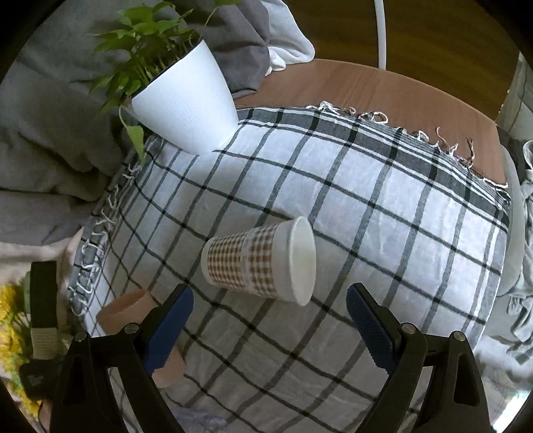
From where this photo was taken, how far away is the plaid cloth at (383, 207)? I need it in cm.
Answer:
19.2 centimeters
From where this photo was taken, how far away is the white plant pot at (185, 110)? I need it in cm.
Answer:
20.7 centimeters
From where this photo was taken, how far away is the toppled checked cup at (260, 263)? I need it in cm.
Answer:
15.0 centimeters
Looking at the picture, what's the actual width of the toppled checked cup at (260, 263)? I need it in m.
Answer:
0.059 meters
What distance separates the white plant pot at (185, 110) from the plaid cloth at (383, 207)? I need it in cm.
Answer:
25.7 centimeters
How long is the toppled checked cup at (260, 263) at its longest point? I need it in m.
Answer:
0.105 meters
